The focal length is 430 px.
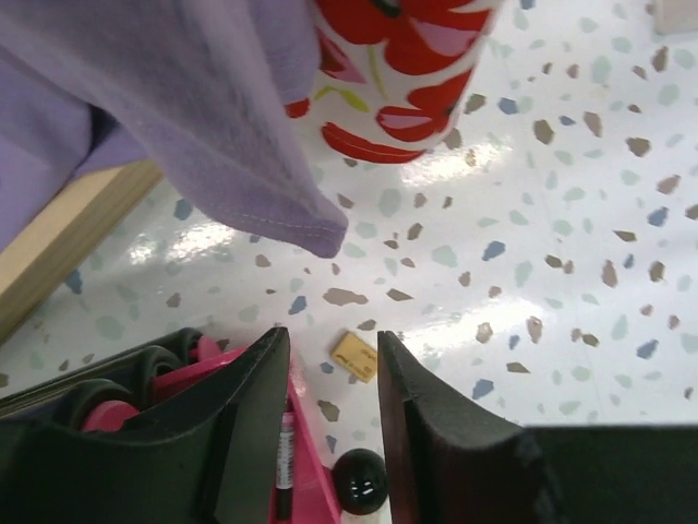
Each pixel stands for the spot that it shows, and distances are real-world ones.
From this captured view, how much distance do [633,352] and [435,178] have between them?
0.204 meters

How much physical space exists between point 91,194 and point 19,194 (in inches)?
1.54

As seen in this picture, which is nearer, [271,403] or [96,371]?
[271,403]

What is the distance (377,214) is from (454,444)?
0.888ft

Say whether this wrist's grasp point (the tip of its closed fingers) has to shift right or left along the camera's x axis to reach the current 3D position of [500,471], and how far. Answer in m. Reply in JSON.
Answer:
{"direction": "right", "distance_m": 0.021}

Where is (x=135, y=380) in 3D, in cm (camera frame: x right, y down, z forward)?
(-9.5, 5.0, 18.2)

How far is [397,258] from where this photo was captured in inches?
12.09

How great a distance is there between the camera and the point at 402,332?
0.308m

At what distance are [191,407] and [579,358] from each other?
0.319m

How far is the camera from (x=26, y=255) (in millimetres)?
235

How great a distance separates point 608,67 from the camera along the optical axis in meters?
0.319

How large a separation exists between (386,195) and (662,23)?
0.249 metres

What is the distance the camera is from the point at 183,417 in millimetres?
72

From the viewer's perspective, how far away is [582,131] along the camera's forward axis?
0.318 metres

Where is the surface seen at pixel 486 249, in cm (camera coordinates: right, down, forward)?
(9.6, -1.2, 31.3)

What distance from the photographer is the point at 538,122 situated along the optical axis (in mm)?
315

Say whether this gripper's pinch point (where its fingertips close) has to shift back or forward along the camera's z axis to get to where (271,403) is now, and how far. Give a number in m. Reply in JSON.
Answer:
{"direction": "back", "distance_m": 0.043}

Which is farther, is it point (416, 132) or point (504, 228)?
point (504, 228)

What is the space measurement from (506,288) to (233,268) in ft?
0.651

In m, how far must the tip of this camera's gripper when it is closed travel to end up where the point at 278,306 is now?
0.159

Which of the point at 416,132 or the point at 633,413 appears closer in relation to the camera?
the point at 416,132

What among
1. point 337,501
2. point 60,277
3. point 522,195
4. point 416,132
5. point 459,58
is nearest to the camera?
point 459,58

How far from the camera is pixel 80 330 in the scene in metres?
0.288

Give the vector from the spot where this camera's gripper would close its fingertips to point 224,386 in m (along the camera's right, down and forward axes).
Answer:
(-0.020, 0.001, -0.059)

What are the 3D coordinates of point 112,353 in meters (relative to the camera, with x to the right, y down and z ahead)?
(-0.167, 0.060, 0.290)

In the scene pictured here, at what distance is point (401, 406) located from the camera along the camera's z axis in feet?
0.261

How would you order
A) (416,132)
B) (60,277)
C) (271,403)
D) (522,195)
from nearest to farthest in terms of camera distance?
(271,403), (416,132), (60,277), (522,195)
